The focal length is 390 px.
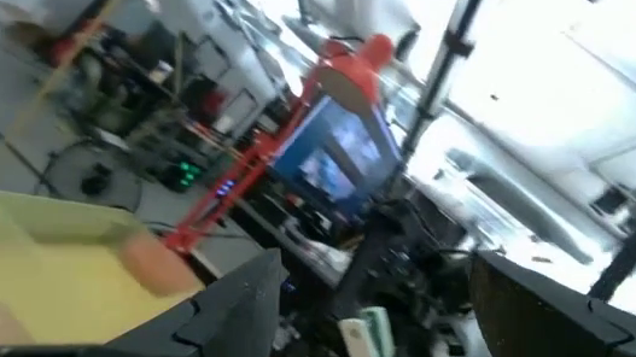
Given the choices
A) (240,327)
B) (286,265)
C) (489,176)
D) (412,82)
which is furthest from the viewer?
(489,176)

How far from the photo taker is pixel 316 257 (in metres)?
1.184

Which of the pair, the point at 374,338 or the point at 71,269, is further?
the point at 71,269

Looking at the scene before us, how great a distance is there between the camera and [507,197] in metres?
4.382

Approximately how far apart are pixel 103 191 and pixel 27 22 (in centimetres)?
371.3

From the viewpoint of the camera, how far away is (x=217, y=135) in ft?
16.227

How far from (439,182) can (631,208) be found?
2008 millimetres

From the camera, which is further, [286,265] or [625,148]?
[625,148]

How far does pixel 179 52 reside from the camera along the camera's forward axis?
429.1cm

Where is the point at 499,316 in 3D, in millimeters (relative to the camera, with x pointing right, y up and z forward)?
(41, -31, 85)

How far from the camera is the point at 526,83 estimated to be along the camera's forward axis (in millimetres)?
3157

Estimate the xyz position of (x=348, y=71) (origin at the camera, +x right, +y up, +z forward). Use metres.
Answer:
(0.051, 0.178, 0.659)

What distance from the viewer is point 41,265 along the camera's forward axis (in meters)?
0.385

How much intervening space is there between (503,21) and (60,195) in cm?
318.0

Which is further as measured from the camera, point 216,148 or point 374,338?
point 216,148

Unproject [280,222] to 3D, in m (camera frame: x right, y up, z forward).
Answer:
(-0.111, -0.133, 1.176)

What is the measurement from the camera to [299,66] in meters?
4.945

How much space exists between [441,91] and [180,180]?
10.277ft

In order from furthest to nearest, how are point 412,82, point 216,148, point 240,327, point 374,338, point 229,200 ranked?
point 216,148, point 412,82, point 229,200, point 374,338, point 240,327

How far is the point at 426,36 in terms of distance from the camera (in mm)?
3514

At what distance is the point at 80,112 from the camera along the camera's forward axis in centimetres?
417.9

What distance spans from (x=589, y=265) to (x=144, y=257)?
4.807 metres

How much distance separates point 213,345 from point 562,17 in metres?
3.084
